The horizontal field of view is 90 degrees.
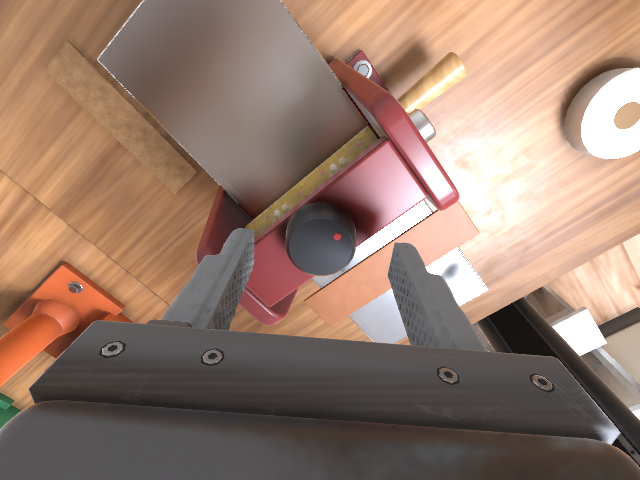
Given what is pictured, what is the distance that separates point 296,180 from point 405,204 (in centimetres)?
10.4

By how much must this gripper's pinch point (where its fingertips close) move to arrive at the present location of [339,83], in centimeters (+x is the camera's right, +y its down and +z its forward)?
(1.2, -11.5, 5.9)

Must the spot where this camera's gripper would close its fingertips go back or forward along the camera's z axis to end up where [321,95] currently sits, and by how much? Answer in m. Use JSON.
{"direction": "forward", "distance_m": 0.062}

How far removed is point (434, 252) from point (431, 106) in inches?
5.93

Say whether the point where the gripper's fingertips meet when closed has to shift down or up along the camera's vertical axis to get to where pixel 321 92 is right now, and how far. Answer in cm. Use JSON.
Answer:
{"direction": "up", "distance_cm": 11.0}

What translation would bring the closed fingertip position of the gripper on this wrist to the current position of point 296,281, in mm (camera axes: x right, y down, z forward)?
(-16, 19, 35)

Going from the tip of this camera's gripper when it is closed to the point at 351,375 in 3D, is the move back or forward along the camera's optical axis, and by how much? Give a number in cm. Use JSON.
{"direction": "back", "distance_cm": 9.7}

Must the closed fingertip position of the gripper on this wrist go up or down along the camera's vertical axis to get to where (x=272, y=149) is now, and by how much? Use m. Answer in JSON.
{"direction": "up", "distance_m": 0.075}

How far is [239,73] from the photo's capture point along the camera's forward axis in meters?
0.221

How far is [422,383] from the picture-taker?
0.219 ft

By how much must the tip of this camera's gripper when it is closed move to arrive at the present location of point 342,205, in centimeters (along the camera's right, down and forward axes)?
(1.1, -2.6, 1.3)

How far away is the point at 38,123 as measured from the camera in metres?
0.333

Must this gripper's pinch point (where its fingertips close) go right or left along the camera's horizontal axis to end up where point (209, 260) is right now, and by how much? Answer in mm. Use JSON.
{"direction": "left", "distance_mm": 45}

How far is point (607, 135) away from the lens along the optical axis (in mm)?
305

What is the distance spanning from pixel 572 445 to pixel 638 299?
1965mm

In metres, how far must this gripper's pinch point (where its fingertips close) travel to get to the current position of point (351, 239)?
0.017

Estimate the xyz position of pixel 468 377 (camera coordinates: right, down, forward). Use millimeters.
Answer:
(32, 30, 69)

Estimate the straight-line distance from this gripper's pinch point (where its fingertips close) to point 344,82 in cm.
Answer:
13.3

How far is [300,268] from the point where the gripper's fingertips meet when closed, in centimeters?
1.9

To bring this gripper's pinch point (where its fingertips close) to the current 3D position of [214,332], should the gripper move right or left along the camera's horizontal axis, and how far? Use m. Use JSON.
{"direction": "left", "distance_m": 0.026}
